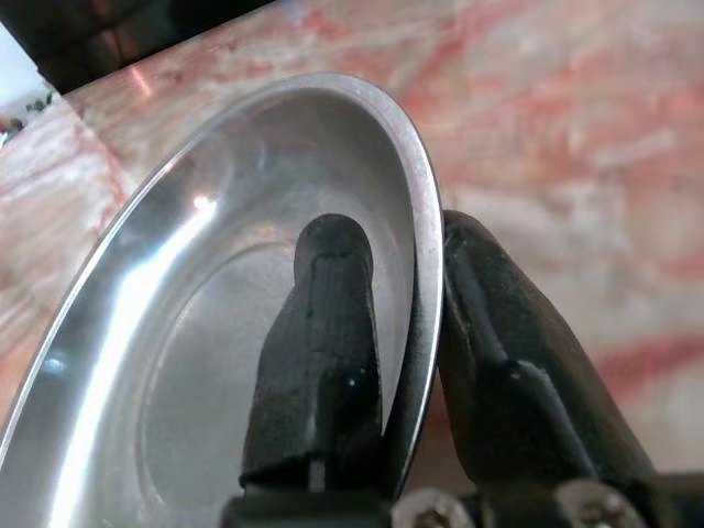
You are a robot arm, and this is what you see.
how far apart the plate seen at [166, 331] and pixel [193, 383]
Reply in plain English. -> I get 3.9cm.
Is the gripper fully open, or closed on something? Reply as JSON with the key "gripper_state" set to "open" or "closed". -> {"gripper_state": "closed"}
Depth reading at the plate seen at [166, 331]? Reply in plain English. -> Somewhere near 19.1cm.
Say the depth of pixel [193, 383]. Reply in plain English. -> Depth: 16.3cm.
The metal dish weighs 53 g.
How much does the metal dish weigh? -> The metal dish weighs 53 g.
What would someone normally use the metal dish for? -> It is normally used for holding or serving food.
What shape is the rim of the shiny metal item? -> Its rim is rounded, curving in a smooth oval as seen from this angle.
